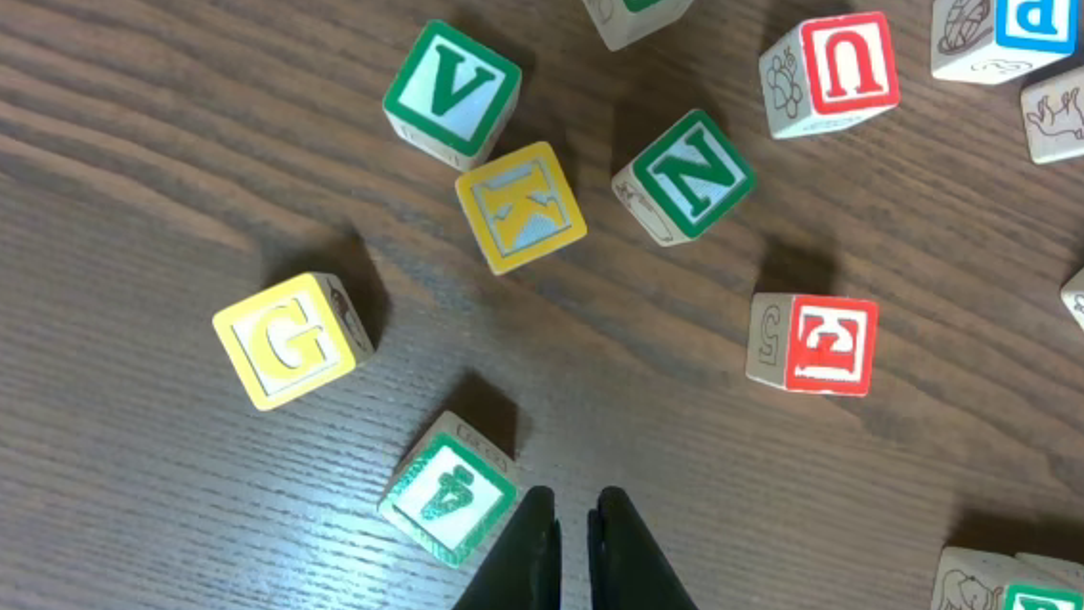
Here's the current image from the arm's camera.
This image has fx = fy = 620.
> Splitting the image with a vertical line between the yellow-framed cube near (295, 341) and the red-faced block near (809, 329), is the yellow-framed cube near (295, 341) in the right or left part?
left
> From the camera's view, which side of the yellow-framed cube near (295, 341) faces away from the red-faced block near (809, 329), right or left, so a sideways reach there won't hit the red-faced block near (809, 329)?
left
